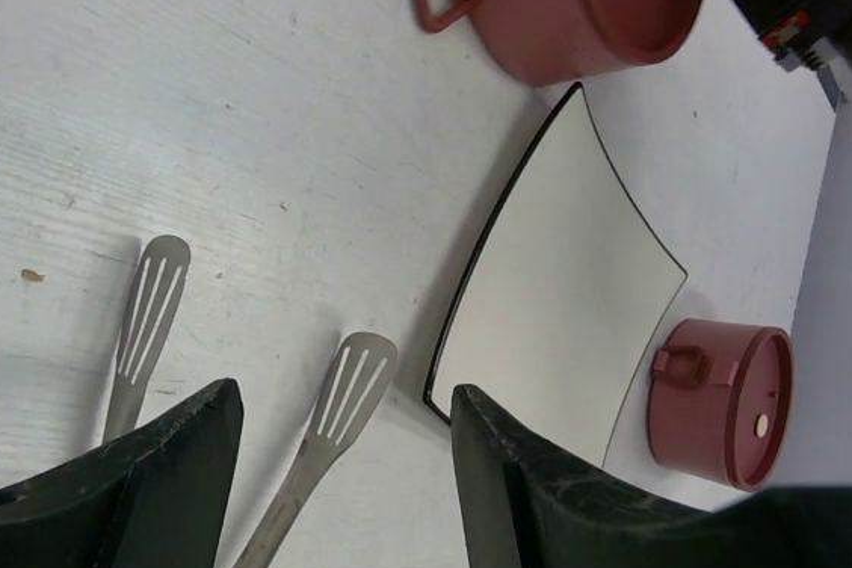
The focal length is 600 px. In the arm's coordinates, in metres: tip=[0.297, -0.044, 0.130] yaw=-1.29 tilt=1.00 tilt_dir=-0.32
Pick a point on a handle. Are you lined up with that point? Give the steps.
Handle: pixel (434, 21)
Spot straight below the gripper: (163, 344)
Error right in the picture: about 0.142 m
Error up in the picture: about 0.154 m
Picture right, in the arm's axes = (cos(yaw), sin(yaw)) = (cos(-1.29), sin(-1.29)) = (0.277, -0.961)
Picture up, in the arm's axes = (-sin(yaw), cos(yaw)) = (0.961, 0.277)
Move = error right * picture right + error up * picture up = 0.142 * (0.277, -0.961) + 0.154 * (0.961, 0.277) = (0.187, -0.094) m
New position = tip + move = (0.297, -0.044) + (0.187, -0.094) = (0.484, -0.138) m
Distance to move = sqrt(0.187^2 + (-0.094)^2) = 0.209 m
Lined up (within 0.02 m)? 0.209 >= 0.02, so no
